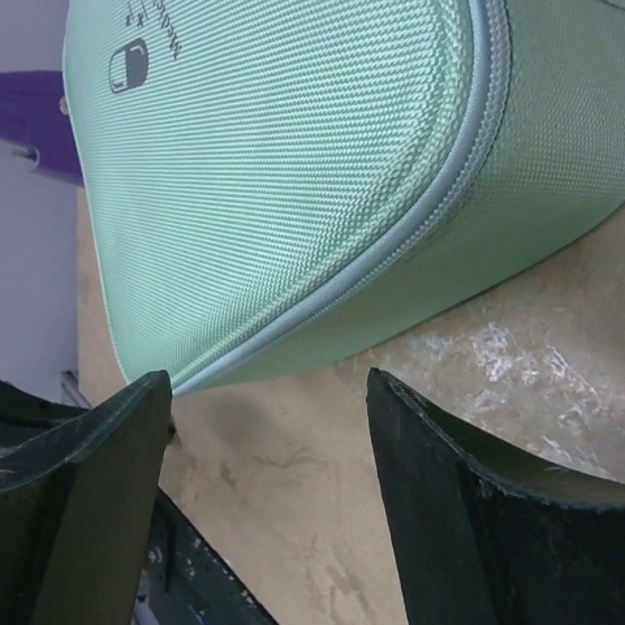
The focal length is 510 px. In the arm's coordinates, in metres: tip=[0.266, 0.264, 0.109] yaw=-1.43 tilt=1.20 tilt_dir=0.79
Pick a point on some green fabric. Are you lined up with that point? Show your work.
Green fabric: pixel (270, 149)
Where the gripper would land if lowered straight down: (468, 362)
Offset right in the picture ≈ 0.008 m (measured parallel to the ground, though from here the point appears left of the landing spot)
Offset up in the picture ≈ 0.064 m
Picture right, in the arm's axes = (cos(yaw), sin(yaw)) = (cos(-1.43), sin(-1.43)) = (0.140, -0.990)
Picture up, in the arm's axes = (-sin(yaw), cos(yaw)) = (0.990, 0.140)
Move = offset right * picture right + offset up * picture up = 0.008 * (0.140, -0.990) + 0.064 * (0.990, 0.140) = (0.064, 0.001) m
Goal = tip + move = (0.266, 0.264) + (0.064, 0.001) = (0.330, 0.265) m
Distance to move = sqrt(0.064^2 + 0.001^2) = 0.064 m
Lined up (within 0.02 m)? 0.064 >= 0.02, so no
